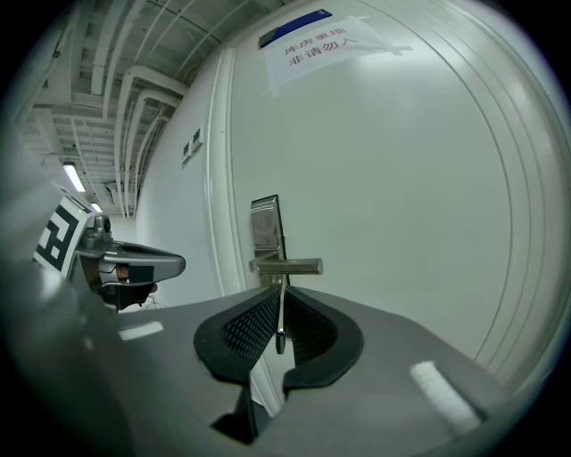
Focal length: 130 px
**Checking: how far is the point at column 303, row 151 from my camera right now (centimeters)? Answer in JSON.**
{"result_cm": 22.6}

**How far is the point at column 329, row 173 from where the picture was taken (centimeters)? Answer in JSON.**
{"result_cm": 20.8}

**Depth reading at the point at column 377, row 297 (centimeters)? Answer in JSON.**
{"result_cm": 18.0}

**33cm — is the point at column 346, row 275 closer than that to the camera? Answer in JSON.**
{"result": true}

**Could you estimate how far the point at column 358, row 165 is from the camera (centimeters)? Answer in JSON.**
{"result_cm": 18.5}

**How far are the point at column 223, row 272 and the point at column 225, row 166 from each other (centimeters)? Answer in JSON.**
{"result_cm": 29.5}

**Looking at this photo, what's the depth of the point at column 225, row 166 (centimeters)? Answer in JSON.**
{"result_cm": 33.7}

**Depth estimate for the point at column 223, row 272, please. Use centimeters. Answer in JSON.**
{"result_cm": 34.5}

